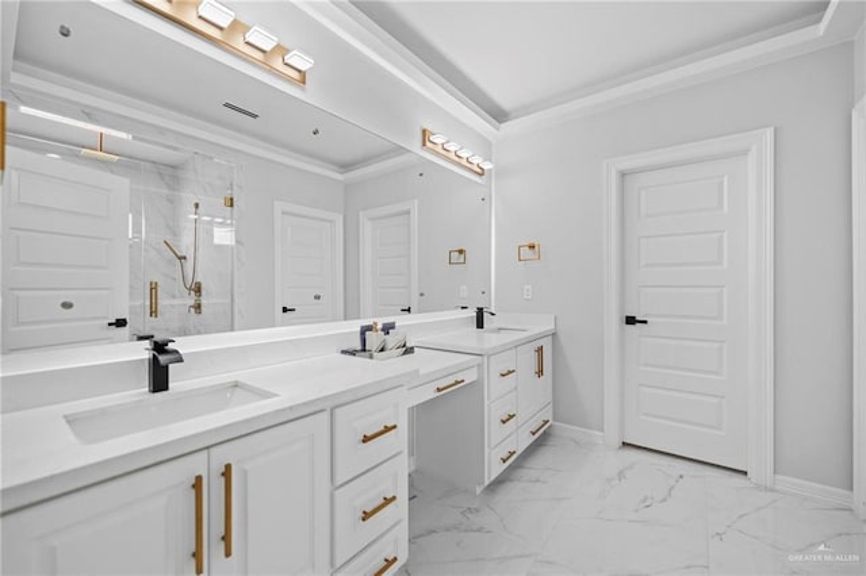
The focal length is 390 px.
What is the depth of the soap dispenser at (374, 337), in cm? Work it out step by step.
Opposite edges: (375, 321), (374, 353)
Physical size ≈ 15.8 cm
Apparent size = √((375 - 374)² + (353 - 321)²) = 32 px
Depth = focal length · physical size / apparent size = 390 · 15.8 / 32 = 192.6 cm
